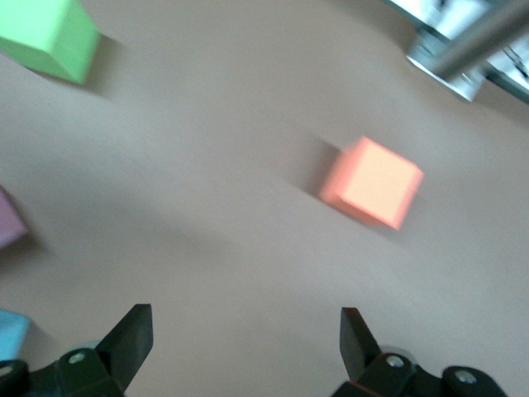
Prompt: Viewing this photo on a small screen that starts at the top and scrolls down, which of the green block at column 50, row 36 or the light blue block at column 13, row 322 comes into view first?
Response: the green block

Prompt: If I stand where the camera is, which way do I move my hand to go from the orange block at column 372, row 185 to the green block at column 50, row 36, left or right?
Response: left

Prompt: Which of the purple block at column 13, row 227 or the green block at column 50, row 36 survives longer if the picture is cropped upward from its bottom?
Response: the green block

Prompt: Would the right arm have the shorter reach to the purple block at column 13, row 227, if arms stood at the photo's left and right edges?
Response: no

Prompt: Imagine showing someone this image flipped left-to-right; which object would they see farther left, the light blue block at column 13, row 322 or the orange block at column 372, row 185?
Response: the orange block

